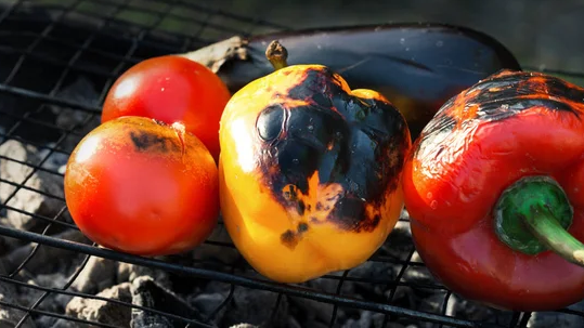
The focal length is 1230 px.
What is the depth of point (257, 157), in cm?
51.8
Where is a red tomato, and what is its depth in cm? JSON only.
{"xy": [142, 187], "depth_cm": 52.3}
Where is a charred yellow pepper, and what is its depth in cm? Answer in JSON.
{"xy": [310, 171], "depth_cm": 51.4}
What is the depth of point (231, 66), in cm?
65.7
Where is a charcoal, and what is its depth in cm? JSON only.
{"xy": [31, 182], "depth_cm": 64.5}
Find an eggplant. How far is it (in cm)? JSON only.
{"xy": [375, 62], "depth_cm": 64.9}
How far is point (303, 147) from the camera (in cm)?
51.6
